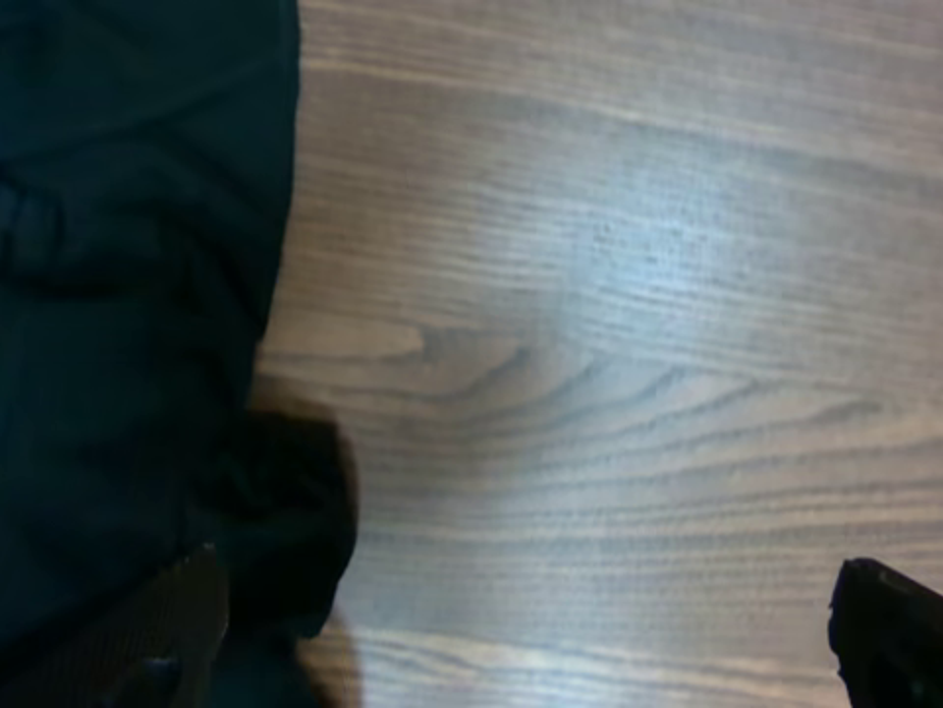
(1) How far must the end effector travel sideways and vertically to aim directly at the black garment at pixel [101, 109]?
[1] 141 millimetres to the left; 54 millimetres up [2] 141 millimetres to the right; 54 millimetres up [3] 141 millimetres to the right; 54 millimetres down [4] 141 millimetres to the left; 54 millimetres down
Solution: 1
(2) What distance along the pointing axis separates the jaws from the black garment?
[1] 253 millimetres [2] 149 millimetres
Solution: 2
